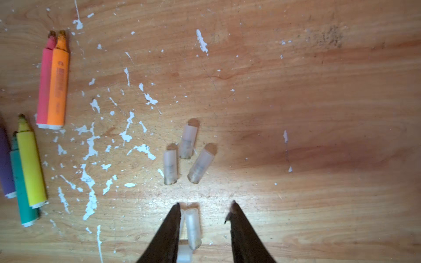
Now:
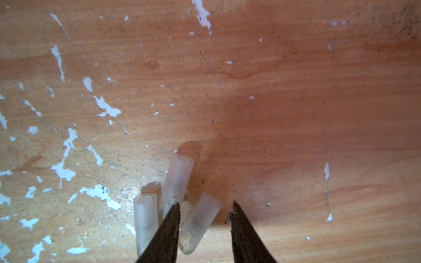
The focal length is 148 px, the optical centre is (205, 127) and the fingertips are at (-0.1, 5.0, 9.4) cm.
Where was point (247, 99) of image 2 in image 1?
[230, 91]
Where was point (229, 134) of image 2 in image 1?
[219, 112]
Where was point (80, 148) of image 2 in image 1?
[135, 122]
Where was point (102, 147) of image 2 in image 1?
[147, 122]
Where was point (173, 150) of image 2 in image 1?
[186, 123]
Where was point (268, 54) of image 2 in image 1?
[242, 64]
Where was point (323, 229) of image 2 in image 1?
[285, 177]
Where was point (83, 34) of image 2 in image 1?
[140, 61]
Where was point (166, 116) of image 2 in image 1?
[182, 103]
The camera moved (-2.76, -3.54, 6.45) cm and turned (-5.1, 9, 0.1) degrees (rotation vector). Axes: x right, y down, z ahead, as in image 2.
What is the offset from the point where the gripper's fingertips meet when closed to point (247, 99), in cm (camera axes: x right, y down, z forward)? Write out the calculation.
Same point in image 1: (230, 91)
Lens distortion: small
Corrected for the turn = (230, 91) rotated by (5.1, -9, -0.1) degrees = (207, 77)
Disparity in x = 207 − 247 = -40 px
Pixels from centre = 207 − 205 = 2 px
Depth = (focal length × move right − pixels from centre × move ahead) / disparity = (148 × (-2.76) − 2 × 6.45) / (-40) = (-408.48 − 12.9) / (-40) = -421.38 / (-40) = 10.5 cm
Right of the camera ≈ 2.9 cm
Down from the camera ≈ -1.8 cm
Offset = (right, down, depth) − fingertips = (2.9, -1.8, 10.5) − (-0.1, 5.0, 9.4) = (3.0, -6.8, 1.1) cm
Would the fingertips close on that exact spot? no
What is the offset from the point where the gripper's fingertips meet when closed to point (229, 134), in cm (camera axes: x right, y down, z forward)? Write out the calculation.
Same point in image 1: (219, 112)
Lens distortion: small
Corrected for the turn = (219, 112) rotated by (5.1, -9, -0.1) degrees = (196, 99)
Disparity in y = 99 − 134 = -35 px
Pixels from centre = 99 − 127 = -28 px
Depth = (focal length × move down − pixels from centre × move ahead) / disparity = (148 × (-3.54) − (-28) × 6.45) / (-35) = (-523.92 − (-180.6)) / (-35) = -343.32 / (-35) = 9.8 cm
Right of the camera = (x − centre x) × depth / focal length = (229 − 205) × 9.8 / 148 = 1.6 cm
Down from the camera = (y − centre y) × depth / focal length = (134 − 127) × 9.8 / 148 = 0.5 cm
Offset = (right, down, depth) − fingertips = (1.6, 0.5, 9.8) − (-0.1, 5.0, 9.4) = (1.7, -4.5, 0.4) cm
Would the fingertips close on that exact spot? no
